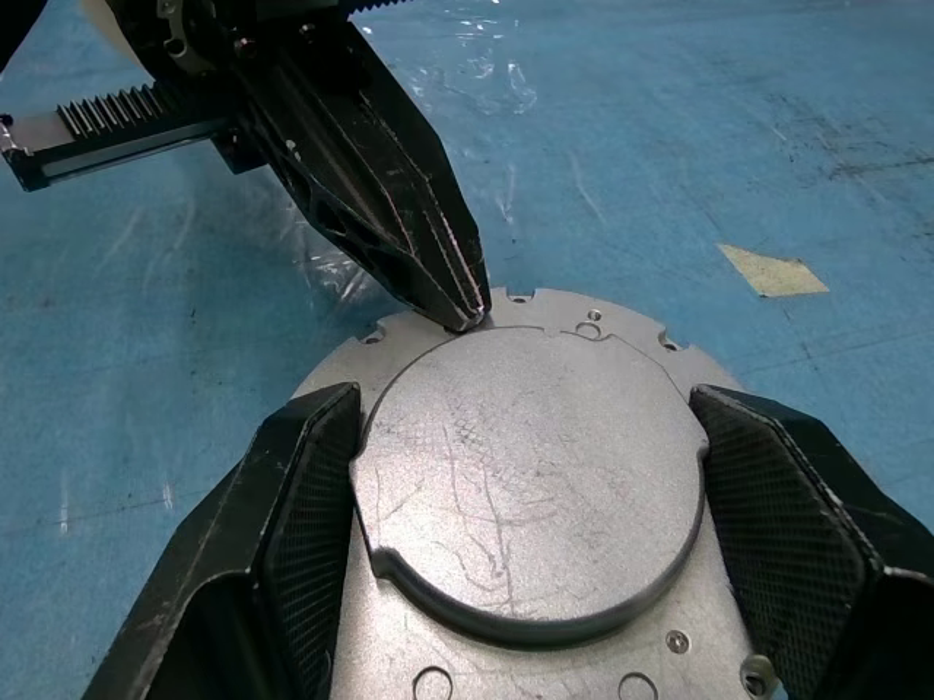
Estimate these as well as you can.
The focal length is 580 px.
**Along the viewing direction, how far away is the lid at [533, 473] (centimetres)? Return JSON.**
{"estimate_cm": 8.5}

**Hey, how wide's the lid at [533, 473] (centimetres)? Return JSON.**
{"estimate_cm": 5.0}

